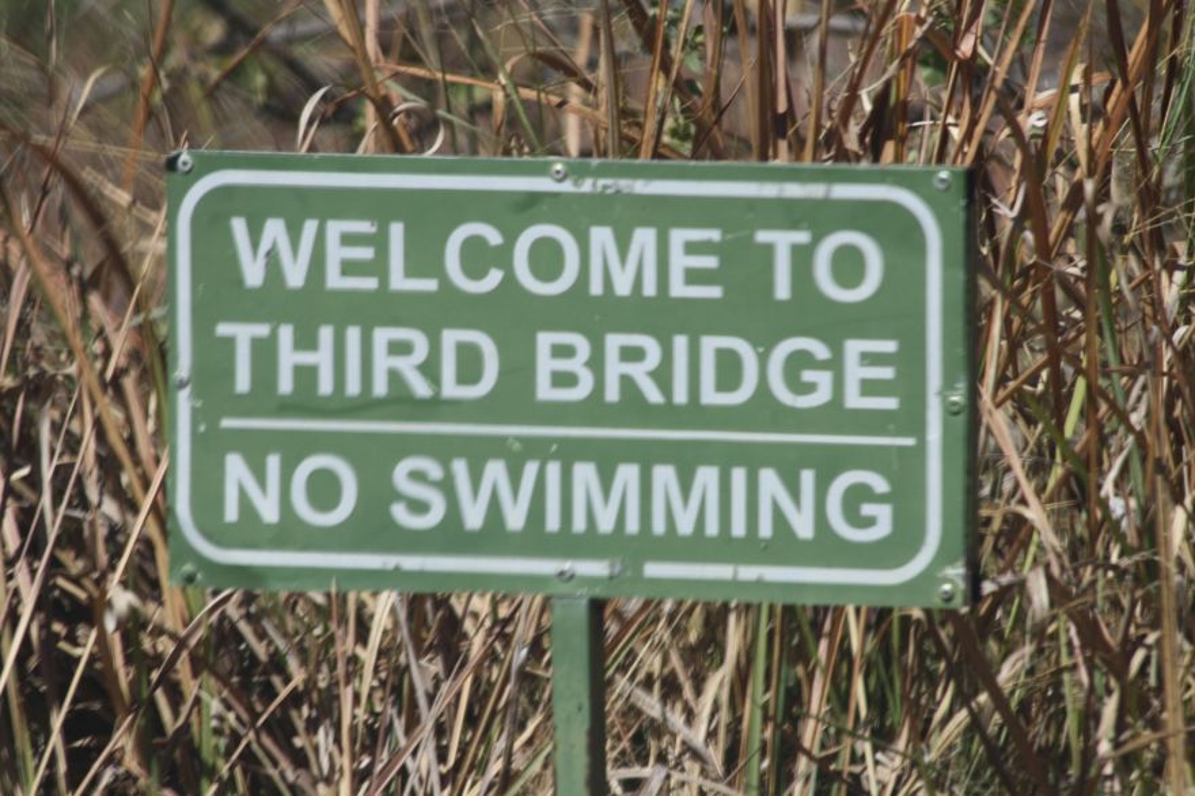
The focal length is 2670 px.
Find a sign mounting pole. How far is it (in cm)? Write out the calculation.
Pixel: (579, 694)
Opposite edges: (576, 597), (581, 792)
Apparent size = sqrt((581 - 576)**2 + (792 - 597)**2) = 195 px
Actual size ~ 20.0 cm
Distance from the camera = focal length * actual size / apparent size = 2670 * 20.0 / 195 = 273.8 cm
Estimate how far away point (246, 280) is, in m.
2.75
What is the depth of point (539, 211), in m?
2.70
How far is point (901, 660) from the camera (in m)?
3.46
